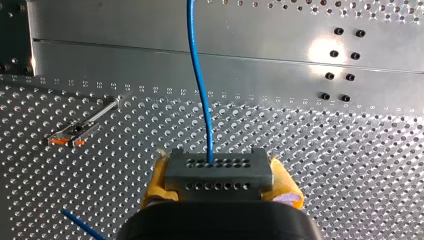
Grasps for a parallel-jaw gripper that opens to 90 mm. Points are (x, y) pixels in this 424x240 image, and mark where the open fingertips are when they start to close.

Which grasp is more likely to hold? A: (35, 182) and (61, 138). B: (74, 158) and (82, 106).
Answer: B

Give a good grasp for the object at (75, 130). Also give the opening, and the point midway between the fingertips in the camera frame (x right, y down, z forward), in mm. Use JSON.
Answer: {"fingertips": [[41, 132], [105, 134]], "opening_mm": 66, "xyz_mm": [-146, 5, 316]}

